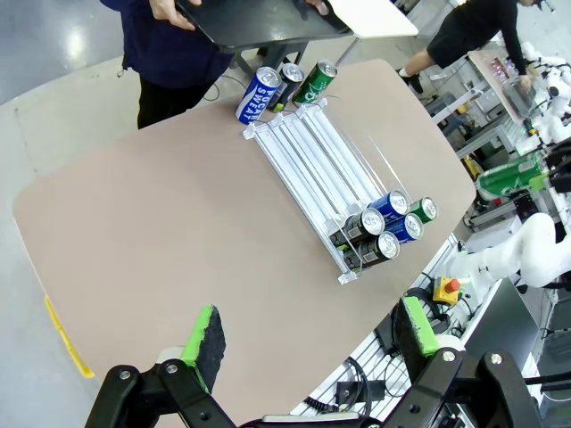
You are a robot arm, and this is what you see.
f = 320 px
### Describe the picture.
A robot gripper's view looks down on a tan table holding a white rack with drink cans, with a person standing at the far side and robot equipment to the right.

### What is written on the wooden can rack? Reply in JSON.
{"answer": "The can rack isn't wooden; it is a white wire-style rack, and no writing is visible on it."}

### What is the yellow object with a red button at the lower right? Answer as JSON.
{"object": "emergency stop button"}

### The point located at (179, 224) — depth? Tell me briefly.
The depth is 0.547 m.

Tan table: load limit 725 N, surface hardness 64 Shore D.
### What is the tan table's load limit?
The tan table's load limit is 725 N.

